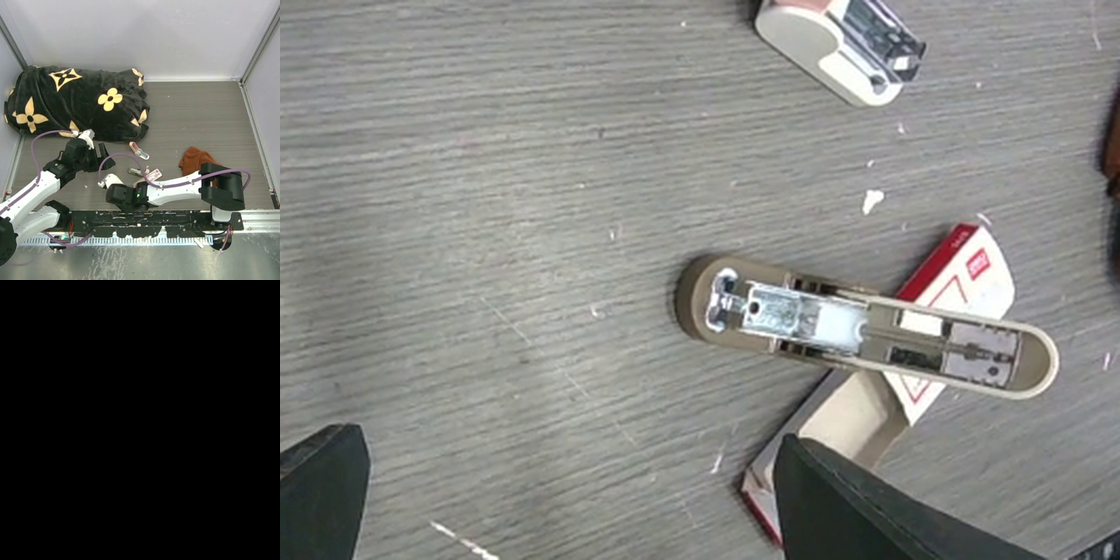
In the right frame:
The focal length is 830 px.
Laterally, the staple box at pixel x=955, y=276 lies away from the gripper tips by 13.6 centimetres right.
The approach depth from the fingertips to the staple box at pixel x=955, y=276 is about 12.8 centimetres.
